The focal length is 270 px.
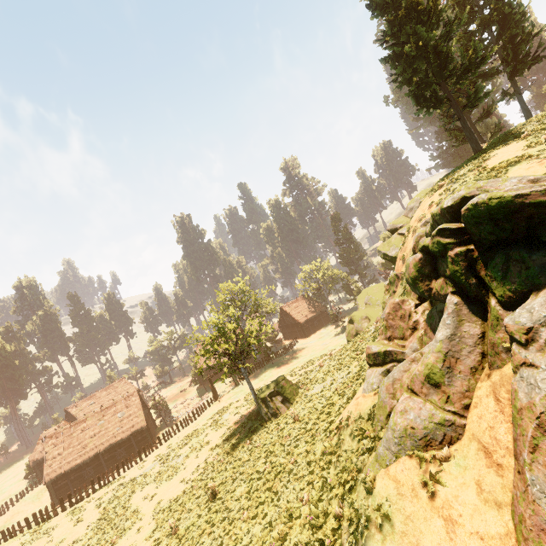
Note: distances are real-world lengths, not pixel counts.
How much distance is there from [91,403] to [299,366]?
46.0 metres

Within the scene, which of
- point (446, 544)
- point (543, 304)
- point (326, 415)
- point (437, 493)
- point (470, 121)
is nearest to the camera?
point (543, 304)

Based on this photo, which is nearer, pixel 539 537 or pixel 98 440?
pixel 539 537

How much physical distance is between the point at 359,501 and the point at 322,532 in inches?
114

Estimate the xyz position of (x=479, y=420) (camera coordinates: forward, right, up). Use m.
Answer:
(6.25, 4.72, -3.37)

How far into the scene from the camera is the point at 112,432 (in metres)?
38.1

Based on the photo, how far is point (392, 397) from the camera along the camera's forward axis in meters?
9.16

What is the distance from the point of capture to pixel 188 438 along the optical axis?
30.6m

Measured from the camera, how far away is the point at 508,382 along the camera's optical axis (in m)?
5.79

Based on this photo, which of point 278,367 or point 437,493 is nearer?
point 437,493

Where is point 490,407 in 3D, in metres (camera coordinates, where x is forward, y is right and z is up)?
(6.05, 4.83, -2.98)

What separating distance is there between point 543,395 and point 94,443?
1907 inches

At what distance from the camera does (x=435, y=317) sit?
10.1 m

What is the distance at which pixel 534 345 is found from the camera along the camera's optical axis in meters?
4.88

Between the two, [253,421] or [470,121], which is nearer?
[253,421]

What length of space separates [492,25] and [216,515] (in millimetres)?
39032

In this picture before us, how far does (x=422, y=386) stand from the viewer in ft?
24.5

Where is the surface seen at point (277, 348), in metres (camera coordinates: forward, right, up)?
(60.06, 1.03, -16.61)

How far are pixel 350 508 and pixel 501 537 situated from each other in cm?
415

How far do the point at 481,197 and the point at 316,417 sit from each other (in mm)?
15570

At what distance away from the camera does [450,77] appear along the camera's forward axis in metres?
18.5

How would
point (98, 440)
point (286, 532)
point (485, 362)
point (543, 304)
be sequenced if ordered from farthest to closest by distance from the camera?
point (98, 440), point (286, 532), point (485, 362), point (543, 304)

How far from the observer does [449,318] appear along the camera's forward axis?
24.6 ft
